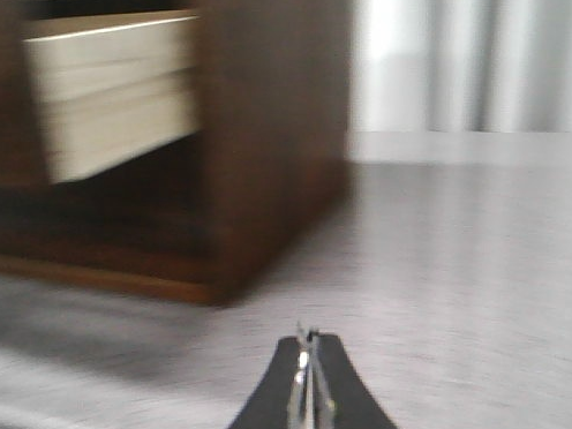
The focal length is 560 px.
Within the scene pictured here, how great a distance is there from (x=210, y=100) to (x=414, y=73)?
0.51 meters

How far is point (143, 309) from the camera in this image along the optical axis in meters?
0.37

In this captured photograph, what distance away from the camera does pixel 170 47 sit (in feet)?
1.00

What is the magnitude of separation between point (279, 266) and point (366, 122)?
45.5 cm

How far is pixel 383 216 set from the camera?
49.0cm

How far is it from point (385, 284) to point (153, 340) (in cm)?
15.2

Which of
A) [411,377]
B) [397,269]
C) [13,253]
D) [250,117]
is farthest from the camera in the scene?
[13,253]

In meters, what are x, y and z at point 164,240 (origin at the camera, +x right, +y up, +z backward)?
(-0.077, -0.016, -0.361)

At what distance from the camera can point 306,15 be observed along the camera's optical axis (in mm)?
412

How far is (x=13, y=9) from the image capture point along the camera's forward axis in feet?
0.75

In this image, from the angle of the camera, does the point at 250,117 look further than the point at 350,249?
No

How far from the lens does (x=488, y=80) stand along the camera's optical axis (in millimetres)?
732

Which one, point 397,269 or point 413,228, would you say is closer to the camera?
point 397,269

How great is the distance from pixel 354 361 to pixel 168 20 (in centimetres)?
20.6

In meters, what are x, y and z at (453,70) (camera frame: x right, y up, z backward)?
(0.222, 0.190, -0.742)

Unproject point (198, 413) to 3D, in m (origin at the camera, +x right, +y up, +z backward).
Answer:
(-0.042, -0.096, -0.274)

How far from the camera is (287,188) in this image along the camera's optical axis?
0.42 m

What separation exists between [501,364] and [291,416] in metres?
0.24

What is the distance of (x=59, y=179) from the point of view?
0.25m

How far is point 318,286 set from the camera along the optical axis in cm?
38.0

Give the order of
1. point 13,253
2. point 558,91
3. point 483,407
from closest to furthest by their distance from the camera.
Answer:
point 483,407, point 13,253, point 558,91

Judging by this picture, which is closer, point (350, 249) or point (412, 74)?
point (350, 249)

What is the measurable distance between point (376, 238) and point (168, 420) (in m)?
0.23
